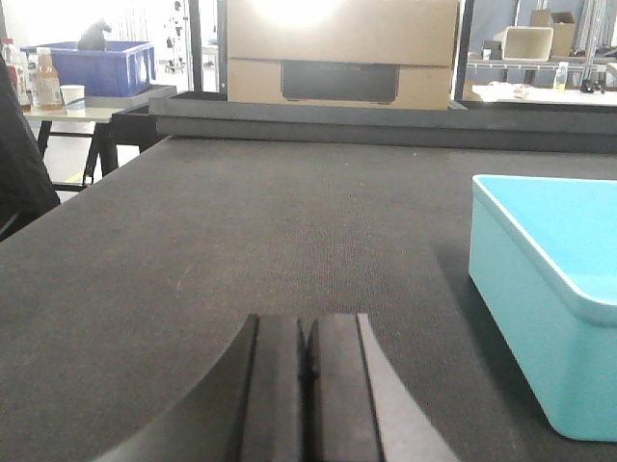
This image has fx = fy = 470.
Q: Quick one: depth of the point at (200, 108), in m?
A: 0.994 meters
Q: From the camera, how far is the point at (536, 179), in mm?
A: 462 millimeters
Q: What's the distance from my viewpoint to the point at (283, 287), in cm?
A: 45.2 centimeters
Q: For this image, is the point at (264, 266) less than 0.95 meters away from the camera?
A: yes
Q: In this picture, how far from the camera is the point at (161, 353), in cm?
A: 35.9 centimeters
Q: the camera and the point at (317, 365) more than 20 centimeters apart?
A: no
